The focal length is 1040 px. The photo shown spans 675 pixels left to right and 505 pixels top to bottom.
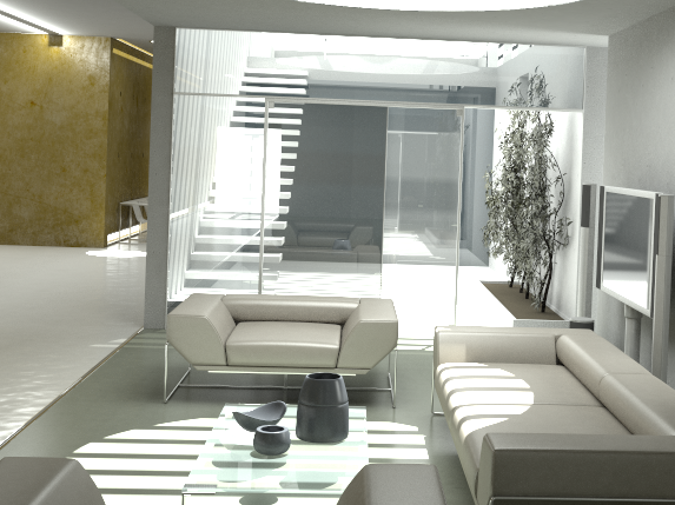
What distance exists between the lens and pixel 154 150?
944cm

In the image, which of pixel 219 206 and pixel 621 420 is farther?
pixel 219 206

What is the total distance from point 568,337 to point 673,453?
2394 millimetres

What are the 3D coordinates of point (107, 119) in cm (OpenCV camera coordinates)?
(-357, -209, 1654)

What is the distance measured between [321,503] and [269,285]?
182 inches

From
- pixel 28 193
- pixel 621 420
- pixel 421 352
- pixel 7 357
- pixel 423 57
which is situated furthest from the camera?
pixel 28 193

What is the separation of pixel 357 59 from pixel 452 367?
13.4 feet

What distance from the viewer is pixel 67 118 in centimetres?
1654

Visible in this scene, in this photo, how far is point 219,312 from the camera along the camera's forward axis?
720 cm

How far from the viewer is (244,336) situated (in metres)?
6.94

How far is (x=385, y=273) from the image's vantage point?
9.47 metres

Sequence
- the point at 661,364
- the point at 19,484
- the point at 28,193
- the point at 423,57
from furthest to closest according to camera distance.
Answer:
the point at 28,193
the point at 423,57
the point at 661,364
the point at 19,484

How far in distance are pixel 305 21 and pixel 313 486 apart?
486cm

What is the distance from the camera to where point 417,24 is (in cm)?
830

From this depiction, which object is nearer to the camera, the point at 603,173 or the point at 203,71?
the point at 603,173

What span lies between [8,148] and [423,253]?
9.38 meters

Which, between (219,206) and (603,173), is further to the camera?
(219,206)

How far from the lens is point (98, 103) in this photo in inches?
650

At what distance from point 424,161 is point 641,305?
325 centimetres

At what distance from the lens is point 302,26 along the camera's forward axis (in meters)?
8.84

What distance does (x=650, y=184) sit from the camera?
23.5ft

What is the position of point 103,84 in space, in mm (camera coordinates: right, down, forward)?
(-3639, -2634, 16493)

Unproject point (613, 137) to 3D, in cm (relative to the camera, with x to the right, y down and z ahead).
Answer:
(222, -93, 824)
